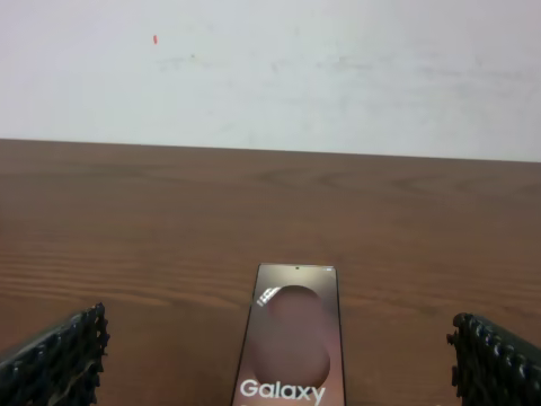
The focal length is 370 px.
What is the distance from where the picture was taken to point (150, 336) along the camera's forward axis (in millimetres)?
292

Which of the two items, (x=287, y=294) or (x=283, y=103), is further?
(x=283, y=103)

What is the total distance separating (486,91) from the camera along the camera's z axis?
559 millimetres

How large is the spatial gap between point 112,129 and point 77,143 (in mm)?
65

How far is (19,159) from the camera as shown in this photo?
1.847ft

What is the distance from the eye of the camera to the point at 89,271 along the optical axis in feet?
1.163

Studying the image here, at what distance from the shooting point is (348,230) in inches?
16.63

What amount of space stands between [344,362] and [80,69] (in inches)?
21.94

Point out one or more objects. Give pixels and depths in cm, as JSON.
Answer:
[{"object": "white wall", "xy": [285, 68], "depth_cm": 55.5}]

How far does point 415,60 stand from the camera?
54.1 cm

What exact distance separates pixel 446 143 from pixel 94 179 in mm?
554

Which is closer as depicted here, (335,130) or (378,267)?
(378,267)

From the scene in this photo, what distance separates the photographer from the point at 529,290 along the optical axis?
13.46 inches

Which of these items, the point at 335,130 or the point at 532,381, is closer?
the point at 532,381

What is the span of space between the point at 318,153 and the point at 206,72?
217 mm

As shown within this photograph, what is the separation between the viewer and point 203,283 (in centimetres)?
34.4

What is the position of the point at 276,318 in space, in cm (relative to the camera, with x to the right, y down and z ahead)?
(0.6, 9.6, 30.5)

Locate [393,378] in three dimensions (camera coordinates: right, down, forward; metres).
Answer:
(0.091, 0.128, 0.263)
